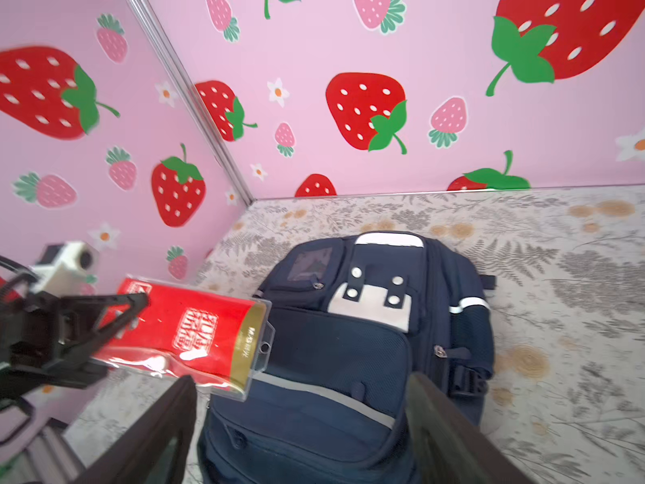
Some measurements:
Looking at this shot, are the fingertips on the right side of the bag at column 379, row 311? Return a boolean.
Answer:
False
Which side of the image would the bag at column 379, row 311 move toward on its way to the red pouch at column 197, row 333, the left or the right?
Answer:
left
